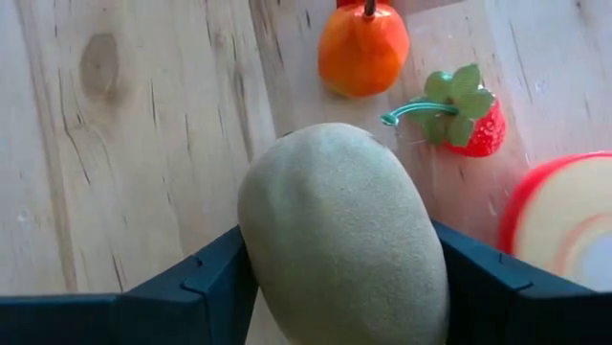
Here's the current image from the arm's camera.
range to the strawberry at pixel x=470, y=122 = 9.5 cm
dist the orange fruit at pixel x=363, y=50 to the strawberry at pixel x=470, y=122 = 4.0 cm
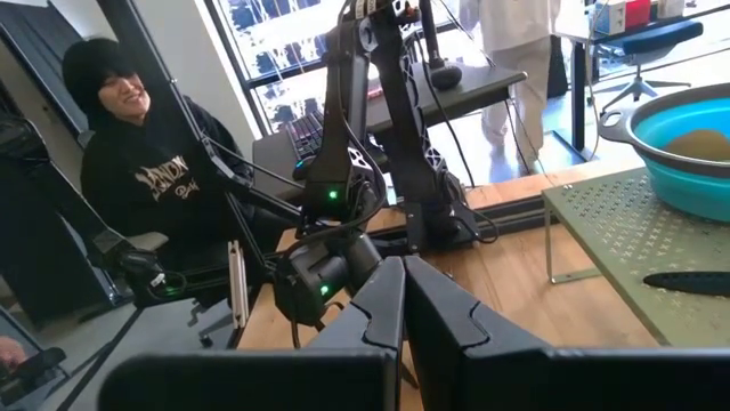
range to the surface at x=407, y=99 = 52.4 cm
dist the surface at x=303, y=95 to the surface at x=407, y=99 = 325.7 cm
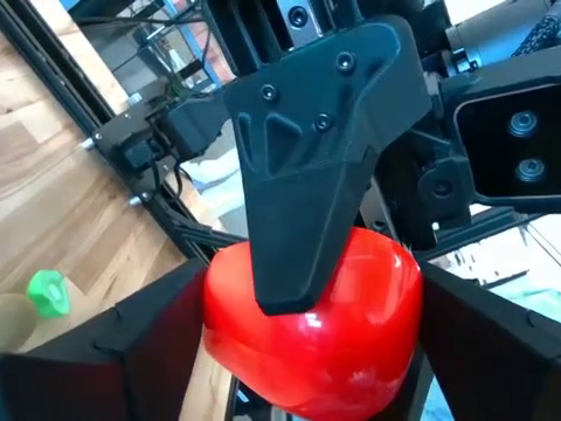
range to the surface at x=305, y=213 = 8.9 cm
dist the red halved fruit at pixel x=316, y=316 to the surface at x=180, y=216 = 58.7 cm
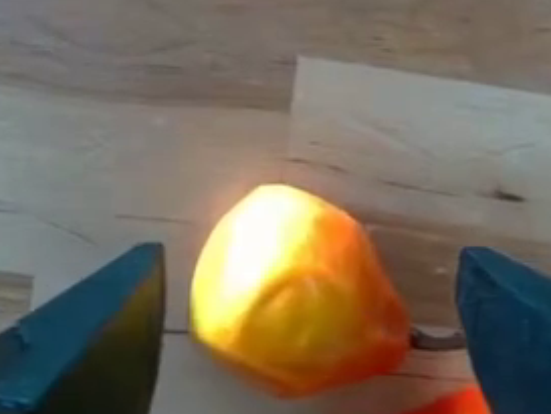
range to the surface at x=174, y=398 = 11.6 cm
dist the yellow-orange fruit at pixel x=295, y=289 to the surface at x=229, y=3 = 5.1 cm
